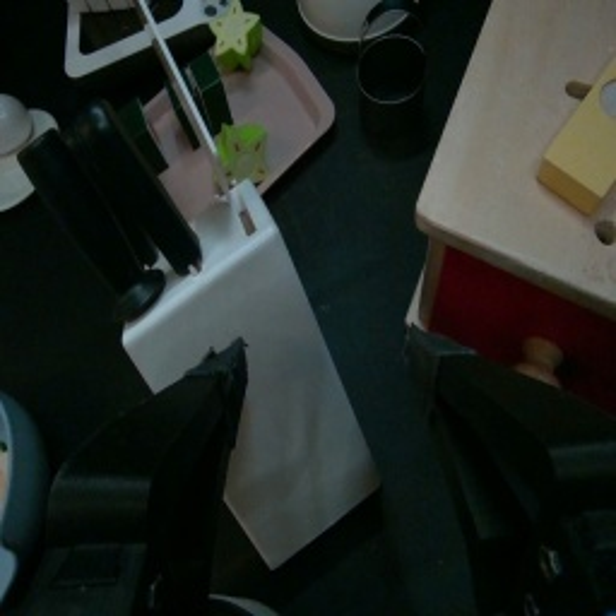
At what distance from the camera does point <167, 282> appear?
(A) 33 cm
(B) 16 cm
(B) 16 cm
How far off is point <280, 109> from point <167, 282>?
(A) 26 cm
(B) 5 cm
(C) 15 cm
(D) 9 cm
(A) 26 cm
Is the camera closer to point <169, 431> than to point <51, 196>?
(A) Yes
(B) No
(A) Yes
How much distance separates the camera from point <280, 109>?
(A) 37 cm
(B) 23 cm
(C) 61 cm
(A) 37 cm
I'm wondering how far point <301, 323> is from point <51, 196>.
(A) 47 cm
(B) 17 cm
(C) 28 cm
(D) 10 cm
(D) 10 cm
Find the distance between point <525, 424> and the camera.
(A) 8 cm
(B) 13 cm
(A) 8 cm
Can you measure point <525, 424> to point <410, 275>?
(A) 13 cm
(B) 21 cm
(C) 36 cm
(B) 21 cm
